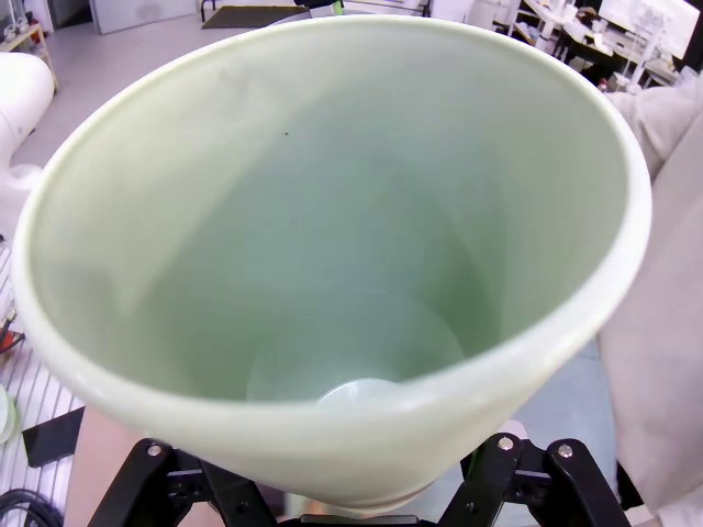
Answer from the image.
### Of the spot at pixel (190, 34) and the spot at pixel (631, 36), which one is farther from the camera? Answer in a sentence.
Comparing the spot at pixel (190, 34) and the spot at pixel (631, 36), the more distant object is the spot at pixel (190, 34).

### How far is the spot at pixel (147, 34) from me, looking through this camera? In metres, please. Answer in a sentence.
The z-distance from the camera to the spot at pixel (147, 34) is 2.73 m.

### depth of the spot at pixel (86, 497)
In metres, please. Answer in a sentence.
From the viewpoint of this photo, the spot at pixel (86, 497) is 0.29 m away.

